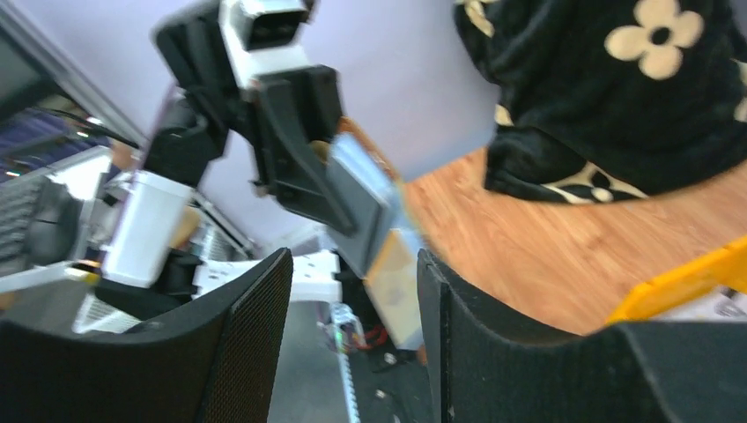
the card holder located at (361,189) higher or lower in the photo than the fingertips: Higher.
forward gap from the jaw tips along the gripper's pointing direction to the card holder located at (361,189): 0.09 m.
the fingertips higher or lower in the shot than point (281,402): Higher.
